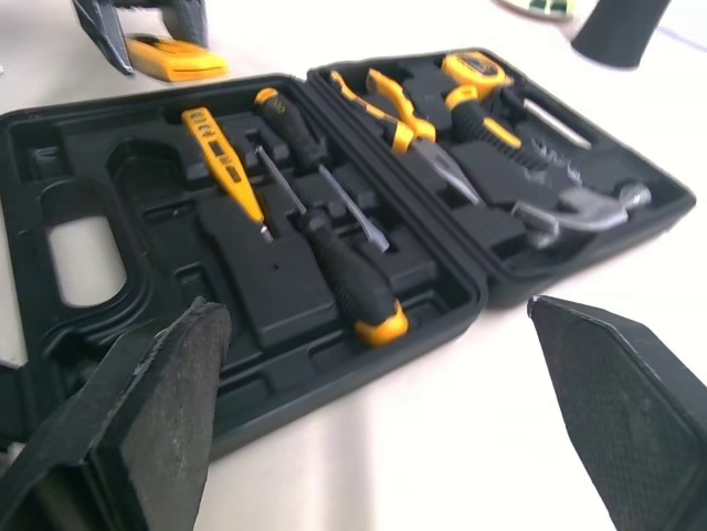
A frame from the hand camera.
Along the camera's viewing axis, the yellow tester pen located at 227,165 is 25.5 centimeters out.
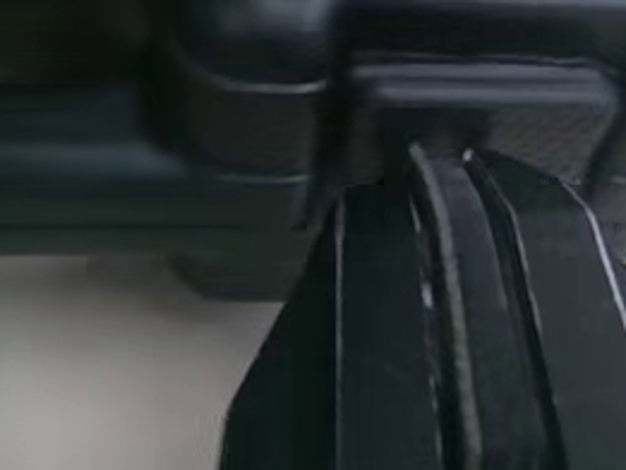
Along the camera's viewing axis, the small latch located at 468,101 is 8.5 centimeters out.
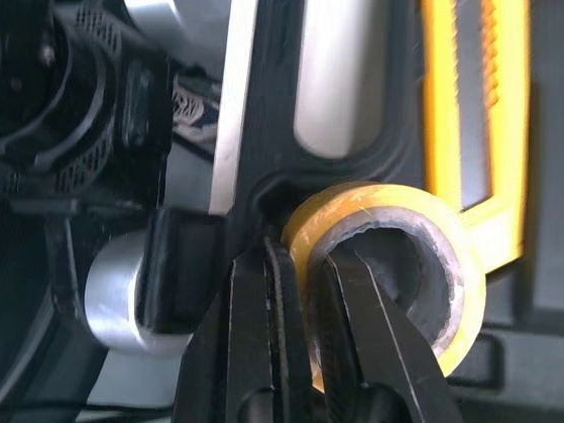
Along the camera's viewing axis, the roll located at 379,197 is 8.8 centimeters out.
